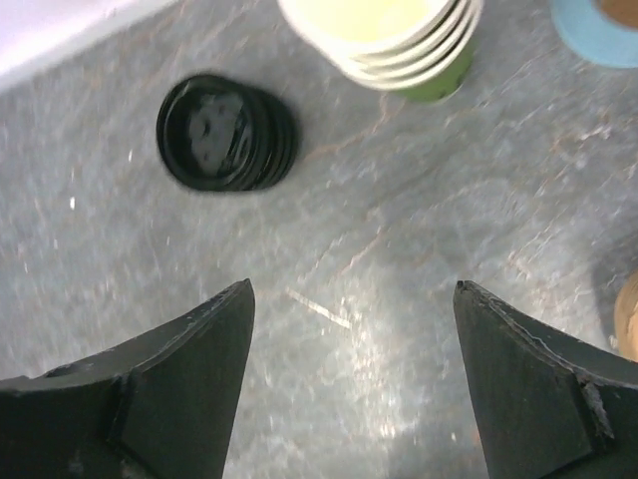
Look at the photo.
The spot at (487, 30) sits 310 mm from the camera.
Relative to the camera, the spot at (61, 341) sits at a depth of 523 mm.
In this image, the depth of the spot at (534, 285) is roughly 309 mm.
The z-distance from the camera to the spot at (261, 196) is 399 mm.
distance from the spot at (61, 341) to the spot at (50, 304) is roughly 45 mm
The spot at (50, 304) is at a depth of 527 mm.
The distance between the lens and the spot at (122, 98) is 459 mm.
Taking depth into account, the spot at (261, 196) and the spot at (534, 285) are 243 mm apart.
